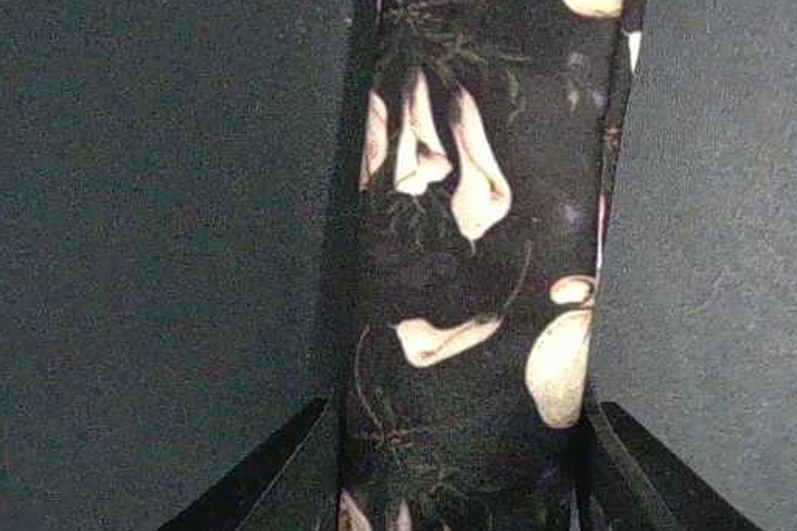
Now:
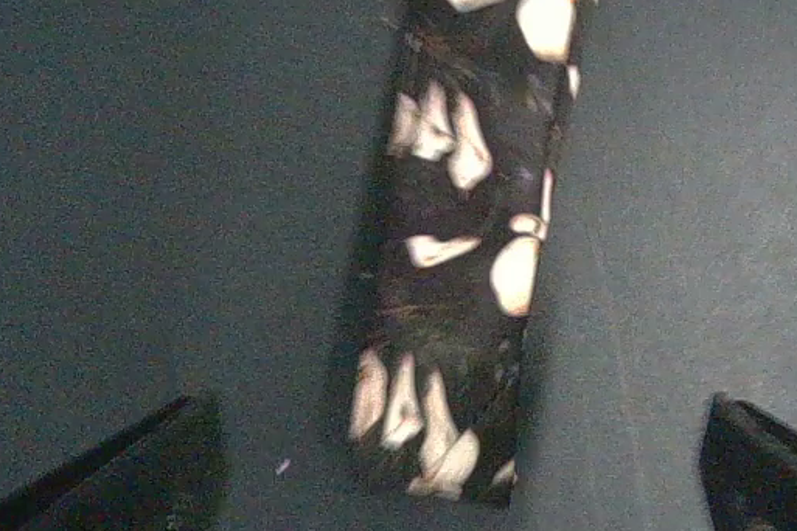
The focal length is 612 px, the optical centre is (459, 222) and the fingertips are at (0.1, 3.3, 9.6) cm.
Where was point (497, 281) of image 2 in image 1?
[532, 383]
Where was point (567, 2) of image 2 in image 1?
out of view
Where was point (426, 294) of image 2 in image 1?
[425, 410]
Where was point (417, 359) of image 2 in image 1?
[418, 505]
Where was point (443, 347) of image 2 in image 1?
[456, 486]
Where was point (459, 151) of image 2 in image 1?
[462, 182]
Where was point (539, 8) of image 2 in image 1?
out of view
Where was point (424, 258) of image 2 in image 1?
[421, 354]
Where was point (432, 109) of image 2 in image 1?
[419, 117]
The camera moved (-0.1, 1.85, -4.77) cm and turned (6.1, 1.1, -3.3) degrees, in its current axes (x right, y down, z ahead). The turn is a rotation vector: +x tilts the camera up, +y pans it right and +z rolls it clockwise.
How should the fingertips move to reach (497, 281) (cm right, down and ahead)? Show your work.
Match in image 1: (532, 383)
Lens distortion: small
Without the rotation = (532, 383) rotated by (-6.1, -1.1, 3.3) degrees = (511, 458)
Shift in y = 458 - 281 = 177 px
Pixels from centre = 458 - 222 = 236 px
Depth = (focal length * move down - pixels from centre * move ahead) / shift = (612 * 1.85 - 236 * (-4.77)) / 177 = (1132.2 - (-1125.72)) / 177 = 2257.92 / 177 = 12.8 cm
Right of the camera = (x - centre x) * depth / focal length = (497 - 459) * 12.8 / 612 = 0.8 cm
Down from the camera = (y - centre y) * depth / focal length = (281 - 222) * 12.8 / 612 = 1.2 cm
Offset = (right, down, depth) - fingertips = (0.8, 1.2, 12.8) - (0.1, 3.3, 9.6) = (0.7, -2.1, 3.2) cm
Would the fingertips close on that exact spot? no
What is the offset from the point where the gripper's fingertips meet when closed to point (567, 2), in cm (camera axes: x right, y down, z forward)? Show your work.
Match in image 1: out of view, so can't triangulate
Depth by eye: about 13.4 cm
Right of the camera = (x - centre x) * depth / focal length = (567 - 459) * 13.4 / 612 = 2.4 cm
Down from the camera = (y - centre y) * depth / focal length = (2 - 222) * 13.4 / 612 = -4.8 cm
Offset = (right, down, depth) - fingertips = (2.4, -4.8, 13.4) - (0.1, 3.3, 9.6) = (2.3, -8.1, 3.8) cm
Would the fingertips close on that exact spot? no
